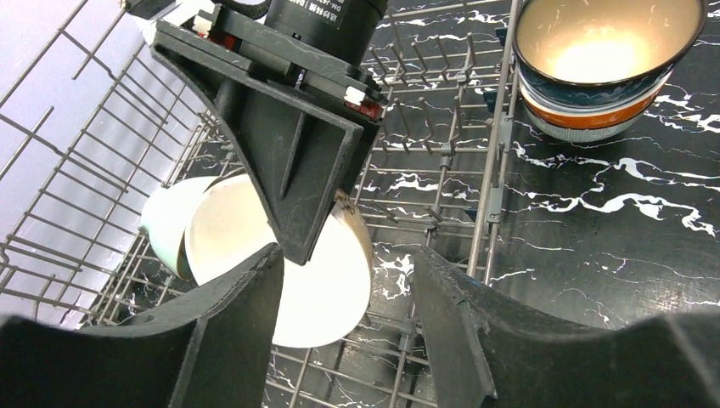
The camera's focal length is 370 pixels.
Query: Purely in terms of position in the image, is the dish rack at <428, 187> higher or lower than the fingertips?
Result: The dish rack at <428, 187> is higher in the image.
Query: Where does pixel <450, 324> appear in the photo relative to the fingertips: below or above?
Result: Pixel <450, 324> appears below the fingertips in the photo.
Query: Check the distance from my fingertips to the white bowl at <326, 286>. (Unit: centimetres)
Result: That's about 8.0 cm.
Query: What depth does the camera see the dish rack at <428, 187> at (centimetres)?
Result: About 42.1 cm.
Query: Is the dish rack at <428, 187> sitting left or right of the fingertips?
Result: The answer is right.
